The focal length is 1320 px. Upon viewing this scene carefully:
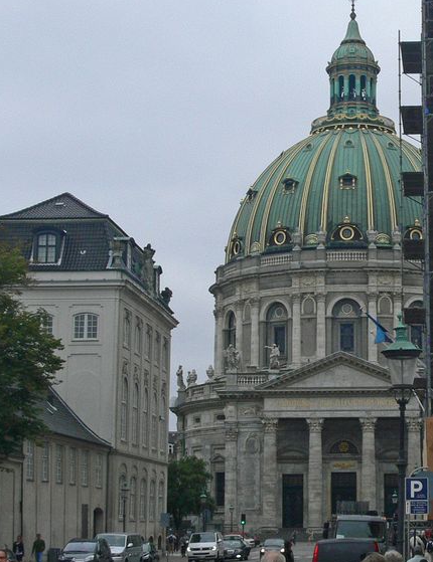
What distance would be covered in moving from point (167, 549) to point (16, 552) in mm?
30915

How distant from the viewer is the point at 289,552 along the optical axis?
3088 cm

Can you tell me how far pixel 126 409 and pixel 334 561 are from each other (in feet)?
139

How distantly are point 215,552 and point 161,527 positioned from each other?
13.2 meters

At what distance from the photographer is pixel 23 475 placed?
172 feet

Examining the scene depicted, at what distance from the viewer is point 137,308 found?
7045 cm

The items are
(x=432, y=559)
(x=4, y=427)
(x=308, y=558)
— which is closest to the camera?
(x=4, y=427)

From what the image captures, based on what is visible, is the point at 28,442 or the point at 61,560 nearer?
the point at 61,560

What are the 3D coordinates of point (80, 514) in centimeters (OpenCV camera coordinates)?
(-636, 1089, 6131)

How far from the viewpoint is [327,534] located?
46.9m

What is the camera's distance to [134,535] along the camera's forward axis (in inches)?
2108

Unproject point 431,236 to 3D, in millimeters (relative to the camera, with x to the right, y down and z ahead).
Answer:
(7032, -1450, 43011)

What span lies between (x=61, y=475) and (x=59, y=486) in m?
0.54

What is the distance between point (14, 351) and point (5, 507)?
9482 mm

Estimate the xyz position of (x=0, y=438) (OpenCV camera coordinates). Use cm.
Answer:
(-715, 524, 4366)

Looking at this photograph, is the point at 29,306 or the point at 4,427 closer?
the point at 4,427

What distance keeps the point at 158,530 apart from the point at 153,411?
6.93 m

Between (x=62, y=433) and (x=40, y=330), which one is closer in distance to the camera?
(x=40, y=330)

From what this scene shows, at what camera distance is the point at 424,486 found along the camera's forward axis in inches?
897

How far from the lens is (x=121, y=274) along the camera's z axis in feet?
217

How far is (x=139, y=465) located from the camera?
7257 centimetres

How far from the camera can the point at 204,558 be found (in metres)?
64.7

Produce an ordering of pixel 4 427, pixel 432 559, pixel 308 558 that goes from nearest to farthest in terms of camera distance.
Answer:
1. pixel 4 427
2. pixel 432 559
3. pixel 308 558
